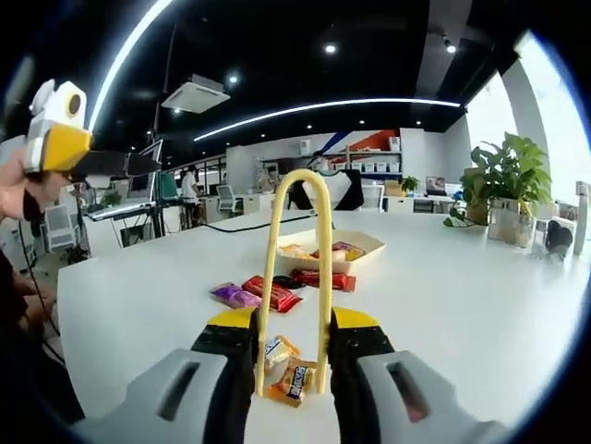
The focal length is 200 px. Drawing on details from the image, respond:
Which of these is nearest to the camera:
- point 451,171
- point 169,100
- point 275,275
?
point 275,275

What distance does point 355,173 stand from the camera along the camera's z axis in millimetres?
1161

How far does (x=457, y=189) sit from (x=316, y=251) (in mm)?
3395

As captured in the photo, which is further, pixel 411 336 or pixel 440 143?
pixel 440 143

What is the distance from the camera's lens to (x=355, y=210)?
109.7 centimetres

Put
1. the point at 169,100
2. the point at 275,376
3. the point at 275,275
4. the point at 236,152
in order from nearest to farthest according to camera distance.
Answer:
the point at 275,376 < the point at 275,275 < the point at 169,100 < the point at 236,152

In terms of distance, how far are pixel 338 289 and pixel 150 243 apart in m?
0.562

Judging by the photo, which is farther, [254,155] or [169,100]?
[254,155]

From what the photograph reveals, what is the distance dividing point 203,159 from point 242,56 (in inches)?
146.05

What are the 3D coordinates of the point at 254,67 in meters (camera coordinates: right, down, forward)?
(-0.618, -2.452, 2.365)

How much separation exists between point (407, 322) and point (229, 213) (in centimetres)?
410.0

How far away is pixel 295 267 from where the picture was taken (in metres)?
0.296

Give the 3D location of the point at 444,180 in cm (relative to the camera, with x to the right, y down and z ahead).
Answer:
(246.5, -65.0, 240.2)

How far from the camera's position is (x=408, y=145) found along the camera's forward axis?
4.003 meters

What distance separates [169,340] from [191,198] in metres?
4.043

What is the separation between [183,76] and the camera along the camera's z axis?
6.436 ft

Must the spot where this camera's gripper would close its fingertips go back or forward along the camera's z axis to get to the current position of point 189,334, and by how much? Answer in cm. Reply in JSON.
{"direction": "forward", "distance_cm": 2.5}

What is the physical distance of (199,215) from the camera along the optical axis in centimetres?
430.7

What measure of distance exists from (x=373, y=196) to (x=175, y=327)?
2.375m

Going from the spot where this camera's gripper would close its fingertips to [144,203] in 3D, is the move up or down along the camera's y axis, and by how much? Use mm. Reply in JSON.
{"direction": "up", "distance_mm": 115}

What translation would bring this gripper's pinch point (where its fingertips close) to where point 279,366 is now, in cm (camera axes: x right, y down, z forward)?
(-2.2, 6.0, -0.6)

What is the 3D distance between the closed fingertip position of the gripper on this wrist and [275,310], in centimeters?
9.2

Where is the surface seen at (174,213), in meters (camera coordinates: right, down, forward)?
(-1.243, -0.080, 1.764)

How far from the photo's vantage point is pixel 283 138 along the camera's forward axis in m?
5.307

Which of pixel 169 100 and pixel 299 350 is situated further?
pixel 169 100

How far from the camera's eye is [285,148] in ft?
17.482

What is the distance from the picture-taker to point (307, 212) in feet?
3.515
